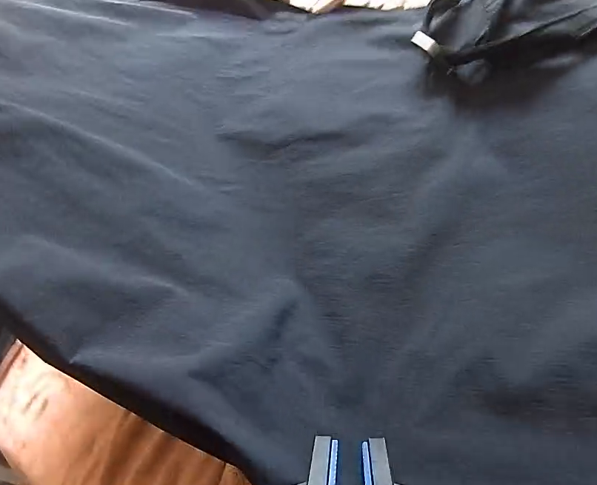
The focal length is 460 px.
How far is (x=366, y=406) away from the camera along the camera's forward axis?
0.145 metres

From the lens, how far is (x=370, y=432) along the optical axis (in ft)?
0.452

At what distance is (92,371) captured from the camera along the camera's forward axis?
14.1 centimetres

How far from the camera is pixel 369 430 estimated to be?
0.455ft
